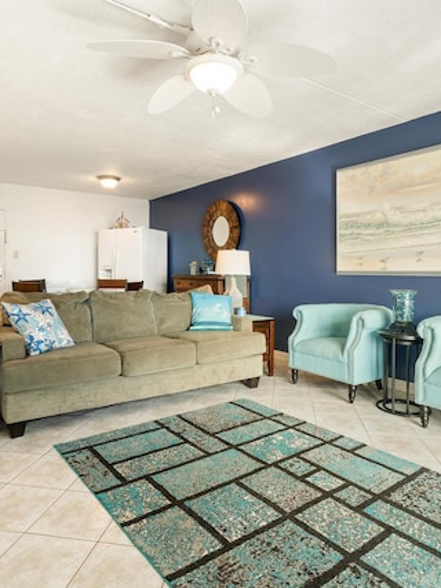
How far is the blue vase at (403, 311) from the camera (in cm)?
326.2
